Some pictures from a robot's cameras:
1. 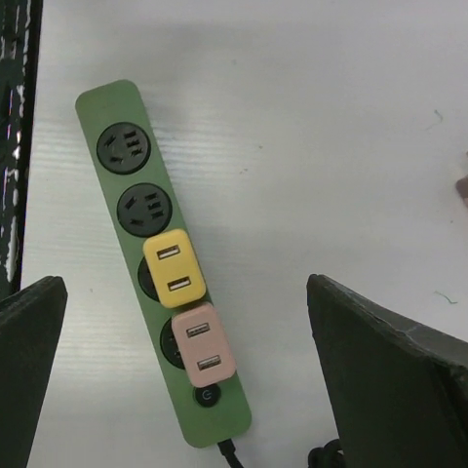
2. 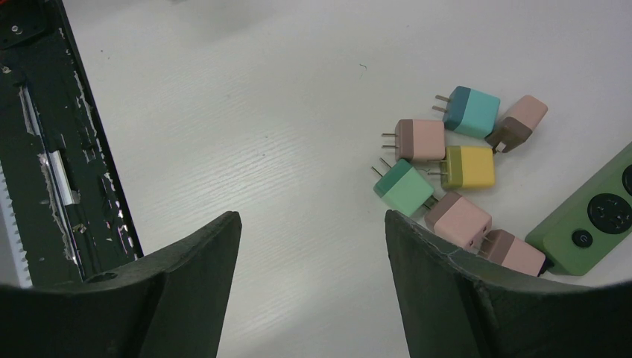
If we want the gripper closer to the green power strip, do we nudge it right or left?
Right.
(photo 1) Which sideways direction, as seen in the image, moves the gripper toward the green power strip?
Left.
